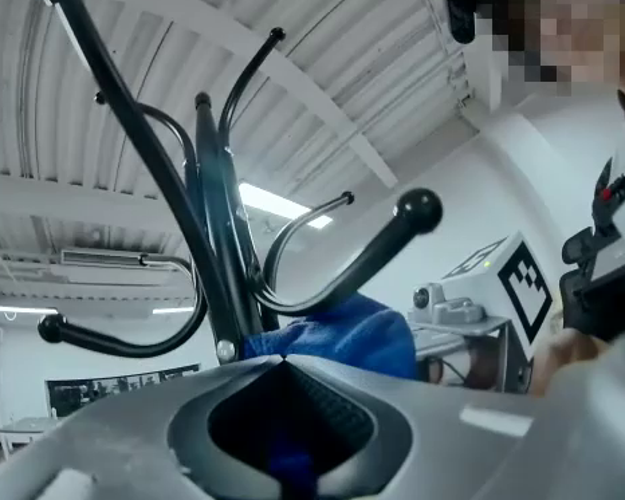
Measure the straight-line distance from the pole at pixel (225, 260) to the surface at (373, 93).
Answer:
2.23 meters
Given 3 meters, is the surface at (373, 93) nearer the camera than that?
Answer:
Yes
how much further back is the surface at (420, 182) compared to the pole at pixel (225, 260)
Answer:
2.35 meters
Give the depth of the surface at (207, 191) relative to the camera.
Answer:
0.17 meters
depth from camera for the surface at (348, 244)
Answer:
3.05 meters
